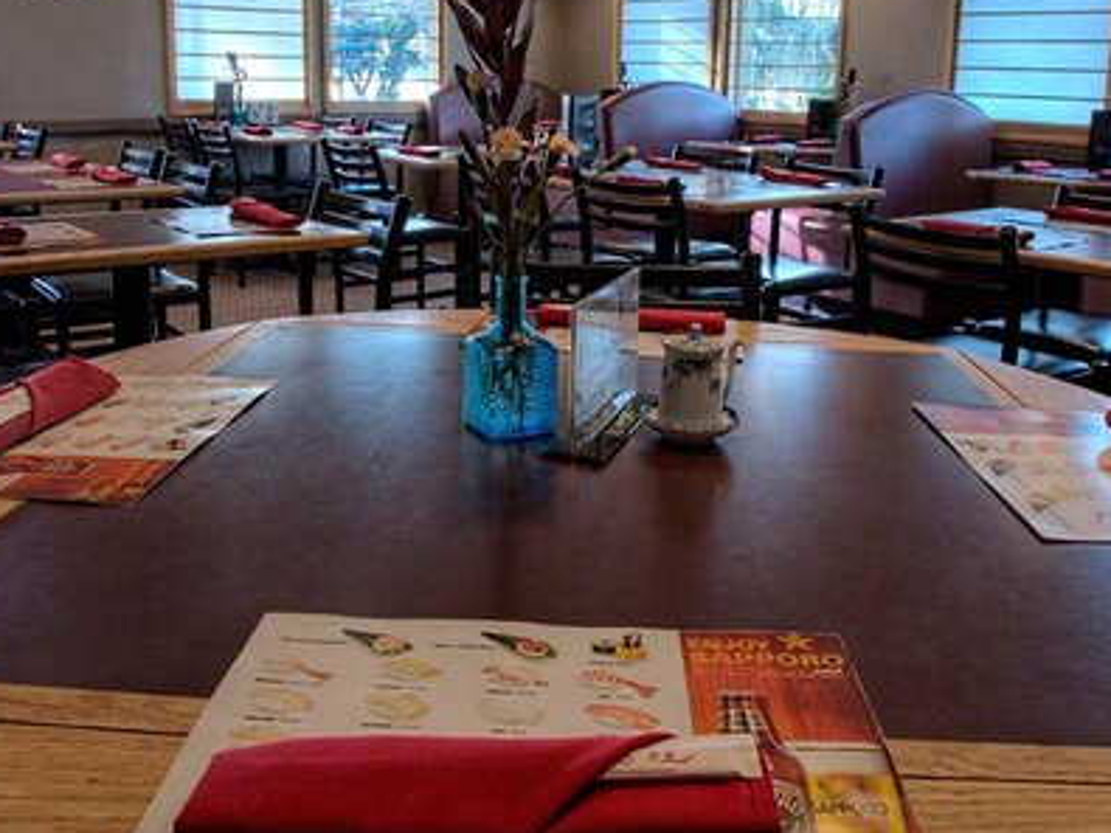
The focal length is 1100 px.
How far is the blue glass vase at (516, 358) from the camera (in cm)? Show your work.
Edge pixels: (504, 273), (504, 445)
Real size ≈ 20.7 cm
Size in pixels = 445 - 273 = 172 px
Depth = focal length · real size / size in pixels = 1100 · 20.7 / 172 = 132.4 cm
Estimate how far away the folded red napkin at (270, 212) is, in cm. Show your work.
Edge pixels: (229, 203), (303, 222)
Real size ≈ 22.1 cm
Size in pixels = √((303 - 229)² + (222 - 203)²) = 76 px
Depth = focal length · real size / size in pixels = 1100 · 22.1 / 76 = 319.9 cm
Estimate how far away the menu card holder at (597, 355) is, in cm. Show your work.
Edge pixels: (624, 272), (595, 466)
Real size ≈ 24.1 cm
Size in pixels = √((624 - 595)² + (466 - 272)²) = 196 px
Depth = focal length · real size / size in pixels = 1100 · 24.1 / 196 = 135.3 cm
